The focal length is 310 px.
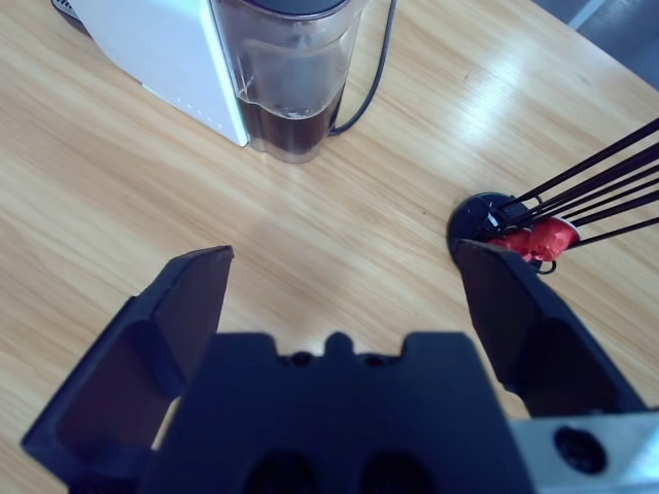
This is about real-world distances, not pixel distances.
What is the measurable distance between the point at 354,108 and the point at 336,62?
5.60 inches

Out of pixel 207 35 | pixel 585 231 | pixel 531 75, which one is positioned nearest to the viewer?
pixel 207 35

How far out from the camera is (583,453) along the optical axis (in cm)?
5.1

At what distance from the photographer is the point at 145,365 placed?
79mm

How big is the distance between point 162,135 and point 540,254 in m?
0.37

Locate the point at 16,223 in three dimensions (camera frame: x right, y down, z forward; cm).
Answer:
(-29.8, -3.5, 27.5)

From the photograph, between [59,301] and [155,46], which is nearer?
[155,46]

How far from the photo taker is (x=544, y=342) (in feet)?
0.26

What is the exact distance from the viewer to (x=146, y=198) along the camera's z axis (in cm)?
29.6

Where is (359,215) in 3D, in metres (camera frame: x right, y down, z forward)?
(0.024, -0.049, 0.325)

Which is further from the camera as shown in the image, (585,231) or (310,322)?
(585,231)

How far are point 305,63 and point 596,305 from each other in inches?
15.48

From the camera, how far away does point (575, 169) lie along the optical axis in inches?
9.36

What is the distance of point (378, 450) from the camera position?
45mm

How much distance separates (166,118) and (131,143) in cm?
4.3

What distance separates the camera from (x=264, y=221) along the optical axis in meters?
0.31

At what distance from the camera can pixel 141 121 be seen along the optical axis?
1.016 feet

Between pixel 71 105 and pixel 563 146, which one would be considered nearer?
pixel 71 105

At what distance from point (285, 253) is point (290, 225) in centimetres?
2.9

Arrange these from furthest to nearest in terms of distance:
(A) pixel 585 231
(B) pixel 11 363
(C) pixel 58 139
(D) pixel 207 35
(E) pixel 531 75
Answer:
(E) pixel 531 75
(A) pixel 585 231
(C) pixel 58 139
(B) pixel 11 363
(D) pixel 207 35

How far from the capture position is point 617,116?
40.4cm

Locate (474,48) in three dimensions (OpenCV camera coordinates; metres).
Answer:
(0.175, -0.273, 0.388)

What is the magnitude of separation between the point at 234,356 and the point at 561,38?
589 millimetres
